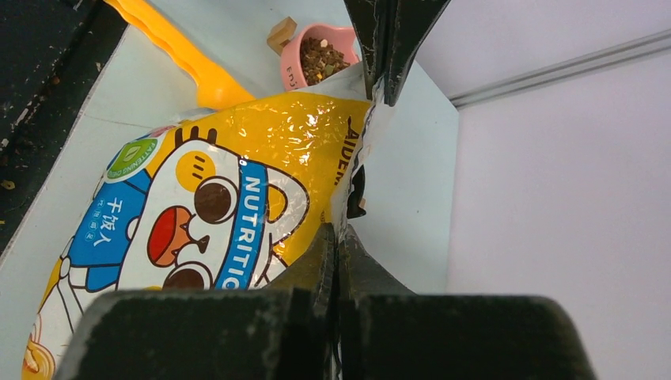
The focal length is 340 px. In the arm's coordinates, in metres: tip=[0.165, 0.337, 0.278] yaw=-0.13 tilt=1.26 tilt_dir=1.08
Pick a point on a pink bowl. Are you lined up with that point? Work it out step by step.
Pink bowl: pixel (341, 36)
Going straight down, the gripper lands at: (270, 236)
Gap right in the image ≈ 0.208 m
Gap up in the image ≈ 0.304 m
Image right, in the arm's axes = (cos(yaw), sin(yaw)) = (cos(-0.13), sin(-0.13)) = (0.992, -0.130)
Image up, in the arm's axes = (-sin(yaw), cos(yaw)) = (0.130, 0.992)
Move = gap right * image right + gap up * image up = 0.208 * (0.992, -0.130) + 0.304 * (0.130, 0.992) = (0.246, 0.275) m
Target = tip + move = (0.165, 0.337) + (0.246, 0.275) = (0.411, 0.612) m
Distance to move = sqrt(0.246^2 + 0.275^2) = 0.369 m
Lined up (within 0.02 m)? 0.369 >= 0.02, so no
